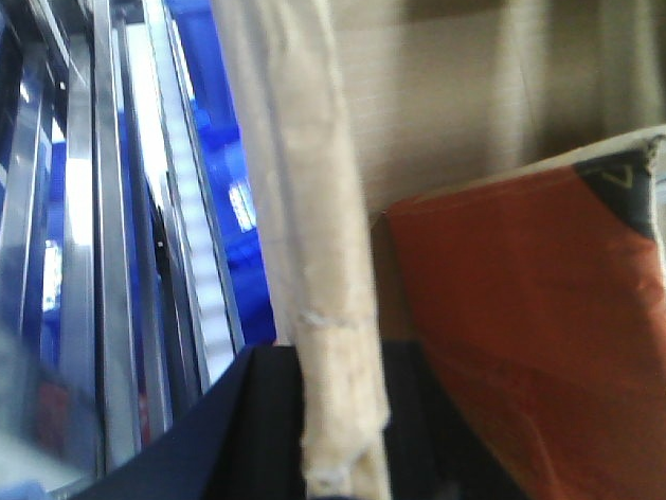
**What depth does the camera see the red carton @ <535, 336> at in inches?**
7.4 inches

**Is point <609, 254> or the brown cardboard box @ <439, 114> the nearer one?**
point <609, 254>

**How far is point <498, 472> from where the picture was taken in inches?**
2.9 inches

